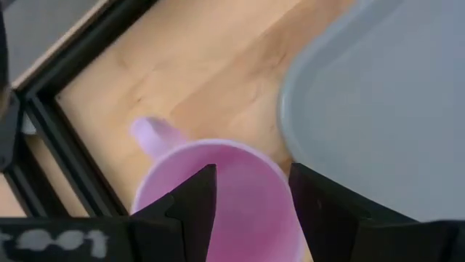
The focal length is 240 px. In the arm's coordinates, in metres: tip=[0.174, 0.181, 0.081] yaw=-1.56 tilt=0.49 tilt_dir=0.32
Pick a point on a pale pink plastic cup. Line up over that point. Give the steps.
Pale pink plastic cup: at (257, 235)
Spot straight below the gripper: (263, 168)
Gap right in the picture ≈ -0.007 m
Gap up in the picture ≈ -0.055 m
Picture right, in the arm's axes = (cos(yaw), sin(yaw)) = (cos(-1.56), sin(-1.56)) = (0.011, -1.000)
Picture up, in the arm's axes = (-sin(yaw), cos(yaw)) = (1.000, 0.011)
Move = gap right · picture right + gap up · picture up = -0.007 · (0.011, -1.000) + (-0.055) · (1.000, 0.011) = (-0.055, 0.006) m
Goal = tip + move = (0.174, 0.181) + (-0.055, 0.006) = (0.119, 0.187) m
Length of the move = √((-0.055)² + 0.006²) = 0.055 m
Lined up before the move (within 0.02 m)? 0.055 ≥ 0.02, so no
